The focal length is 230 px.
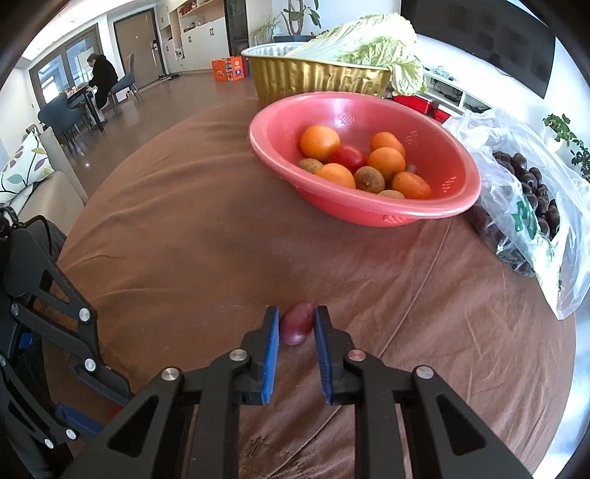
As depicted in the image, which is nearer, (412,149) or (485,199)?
(485,199)

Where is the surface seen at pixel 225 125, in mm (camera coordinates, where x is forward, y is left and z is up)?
(275, 101, 187)

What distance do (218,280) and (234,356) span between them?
0.081 meters

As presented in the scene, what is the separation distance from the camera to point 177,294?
14.1 centimetres

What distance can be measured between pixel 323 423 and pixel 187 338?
3.77 inches

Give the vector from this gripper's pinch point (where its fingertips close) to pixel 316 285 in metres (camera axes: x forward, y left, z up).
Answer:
(0.016, -0.013, 0.018)

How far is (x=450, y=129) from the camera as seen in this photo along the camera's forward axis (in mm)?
171

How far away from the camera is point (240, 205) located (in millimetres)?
185

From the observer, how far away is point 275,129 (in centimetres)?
17.1

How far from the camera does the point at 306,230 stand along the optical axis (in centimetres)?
16.9

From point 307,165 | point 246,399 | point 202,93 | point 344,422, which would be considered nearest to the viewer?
point 246,399

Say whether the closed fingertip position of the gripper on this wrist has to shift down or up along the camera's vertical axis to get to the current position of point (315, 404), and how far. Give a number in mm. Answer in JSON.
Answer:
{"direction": "down", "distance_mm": 45}

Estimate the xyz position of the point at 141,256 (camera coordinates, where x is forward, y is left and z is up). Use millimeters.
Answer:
(158, 130, -1)

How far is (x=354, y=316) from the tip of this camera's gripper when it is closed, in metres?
0.035

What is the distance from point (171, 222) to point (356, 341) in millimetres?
174

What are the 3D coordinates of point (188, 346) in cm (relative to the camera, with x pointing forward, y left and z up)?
(12.2, 6.7, -5.7)

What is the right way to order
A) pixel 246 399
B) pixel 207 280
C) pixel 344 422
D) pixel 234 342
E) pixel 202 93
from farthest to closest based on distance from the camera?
pixel 202 93 > pixel 207 280 > pixel 234 342 > pixel 344 422 > pixel 246 399

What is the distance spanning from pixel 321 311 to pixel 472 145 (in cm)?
21.0

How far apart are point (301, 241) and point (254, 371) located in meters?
0.107

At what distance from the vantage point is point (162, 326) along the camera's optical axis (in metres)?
0.128

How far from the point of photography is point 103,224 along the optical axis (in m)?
0.181

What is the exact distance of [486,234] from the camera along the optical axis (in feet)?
0.502

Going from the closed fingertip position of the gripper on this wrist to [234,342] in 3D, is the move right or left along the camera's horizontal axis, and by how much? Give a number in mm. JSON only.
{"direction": "left", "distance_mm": 37}

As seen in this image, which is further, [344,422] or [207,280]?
[207,280]

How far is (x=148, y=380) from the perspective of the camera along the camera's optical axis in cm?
10.7

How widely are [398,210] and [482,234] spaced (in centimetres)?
13.7
